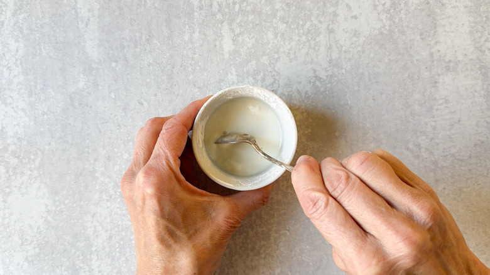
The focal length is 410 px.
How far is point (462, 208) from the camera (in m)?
0.325
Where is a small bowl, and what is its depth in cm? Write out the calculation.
Pixel: (282, 149)
Endpoints: (203, 171), (287, 107)
Apparent size = sqrt((287 - 203)**2 + (171 - 107)**2) = 106 px
Physical size ~ 7.6 cm
Distance from the camera = focal length * physical size / apparent size = 410 * 7.6 / 106 = 29.4 cm
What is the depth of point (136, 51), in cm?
34.4
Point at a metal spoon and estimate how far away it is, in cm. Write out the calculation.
Pixel: (254, 144)
Endpoints: (224, 134), (292, 167)
Apparent size = sqrt((292 - 224)**2 + (167 - 134)**2) = 76 px
Physical size ~ 5.4 cm
Distance from the camera = focal length * physical size / apparent size = 410 * 5.4 / 76 = 29.1 cm
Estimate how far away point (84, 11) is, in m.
0.350
